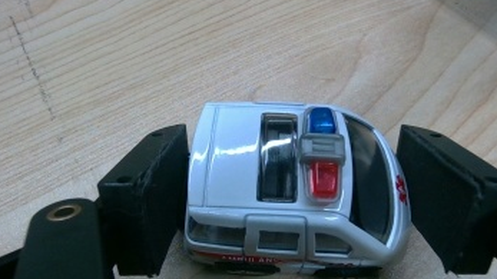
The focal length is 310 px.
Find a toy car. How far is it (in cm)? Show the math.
Location: (297, 198)
Opposite edges: (188, 184), (407, 196)
Span in pixels = √((407 − 188)² + (196 − 184)²) = 219 px
Real span ≈ 5.9 cm
Distance = focal length × real span ÷ span in pixels = 310 × 5.9 ÷ 219 = 8.4 cm
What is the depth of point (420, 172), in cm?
8.6
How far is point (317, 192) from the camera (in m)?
0.076
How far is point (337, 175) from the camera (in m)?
0.078
